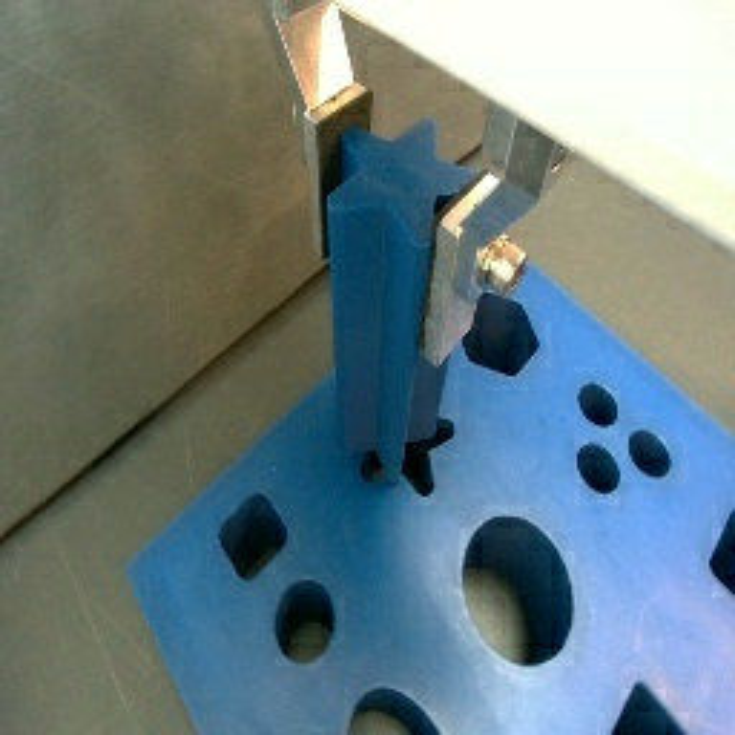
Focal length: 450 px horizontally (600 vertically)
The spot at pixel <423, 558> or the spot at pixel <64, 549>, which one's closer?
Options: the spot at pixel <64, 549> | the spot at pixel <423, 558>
the spot at pixel <423, 558>
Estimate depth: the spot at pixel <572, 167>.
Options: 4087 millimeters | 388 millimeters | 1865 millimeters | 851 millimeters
388 millimeters
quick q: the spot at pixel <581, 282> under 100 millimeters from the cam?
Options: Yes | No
No
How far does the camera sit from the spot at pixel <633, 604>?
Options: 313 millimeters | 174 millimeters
174 millimeters
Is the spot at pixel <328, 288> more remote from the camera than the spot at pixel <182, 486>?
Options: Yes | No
Yes
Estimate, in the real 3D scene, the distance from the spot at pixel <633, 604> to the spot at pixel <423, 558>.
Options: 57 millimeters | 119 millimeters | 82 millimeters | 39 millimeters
82 millimeters
